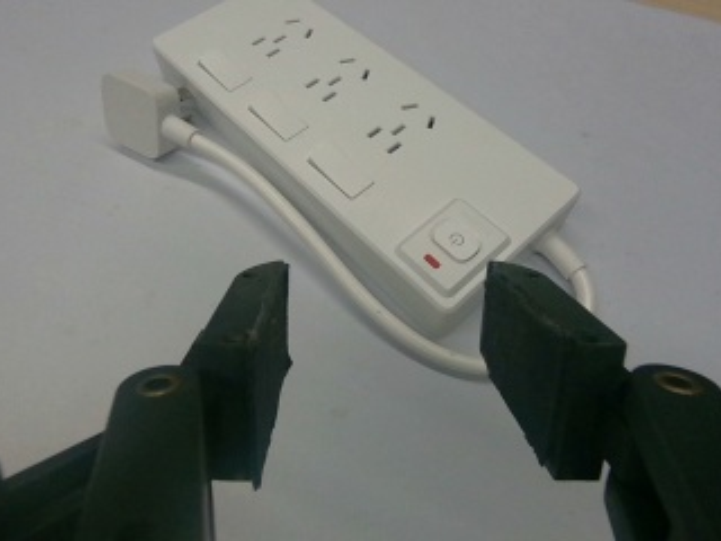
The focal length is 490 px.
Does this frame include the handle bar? no
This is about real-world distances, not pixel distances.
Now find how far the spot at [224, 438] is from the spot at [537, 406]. 0.051 m or so.
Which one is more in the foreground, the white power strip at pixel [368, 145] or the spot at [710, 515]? That would be the spot at [710, 515].
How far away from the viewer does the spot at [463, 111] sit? Somewhere near 0.228 m.
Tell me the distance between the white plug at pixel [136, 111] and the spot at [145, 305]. Around 0.093 m.
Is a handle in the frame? no
